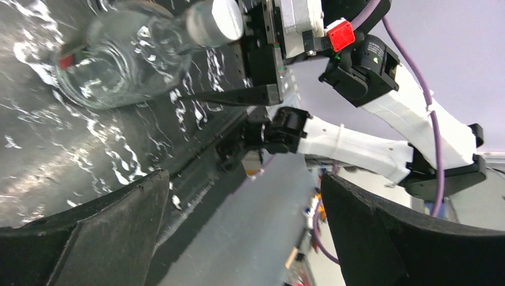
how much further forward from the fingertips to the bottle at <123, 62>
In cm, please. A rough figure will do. 13
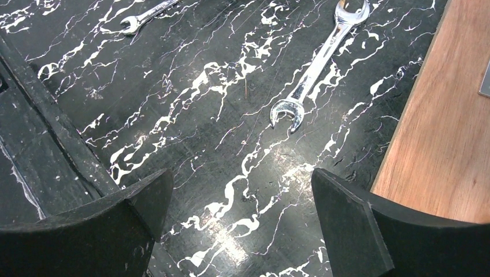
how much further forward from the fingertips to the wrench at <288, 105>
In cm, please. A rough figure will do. 17
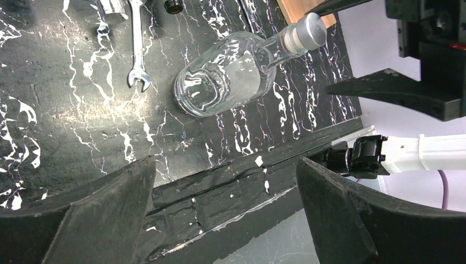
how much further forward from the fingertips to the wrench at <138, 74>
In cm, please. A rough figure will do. 22
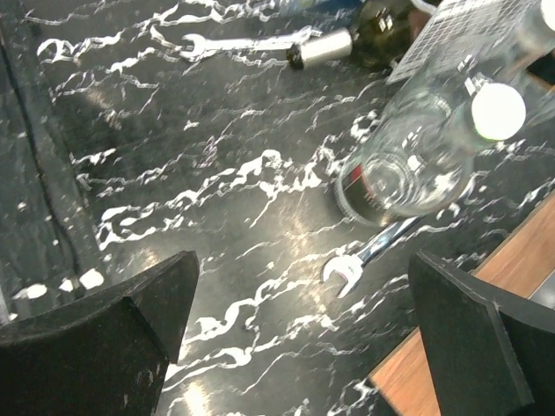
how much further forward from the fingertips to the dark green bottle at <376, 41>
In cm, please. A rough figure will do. 33
